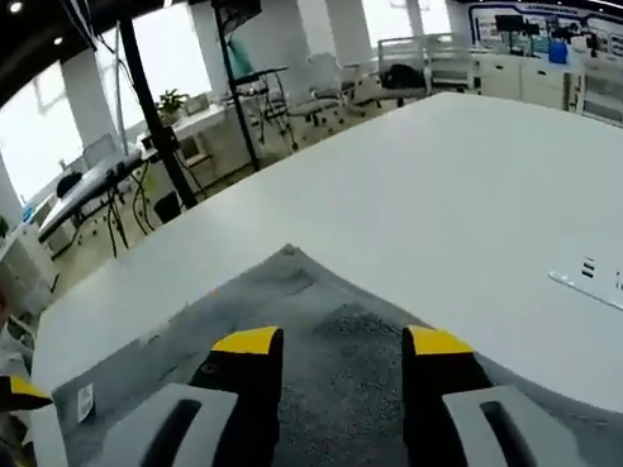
Query: In this image, is the spot at (262, 44) over 9 meters away from the camera?
Result: No.
Query: Depth of the spot at (272, 139) from the viewer (m)? Digits only.
Result: 2.93
Query: Not the pixel distance, the real one: how far is the spot at (132, 334) from the spot at (262, 44) (m)? Digits only.
Result: 4.82
Query: is the spot at (443, 155) behind the spot at (437, 19) depth-wise
Result: No.
Query: Judging from the image, how far is the spot at (443, 155) from the spot at (272, 139) (m)? Digits only.
Result: 2.82
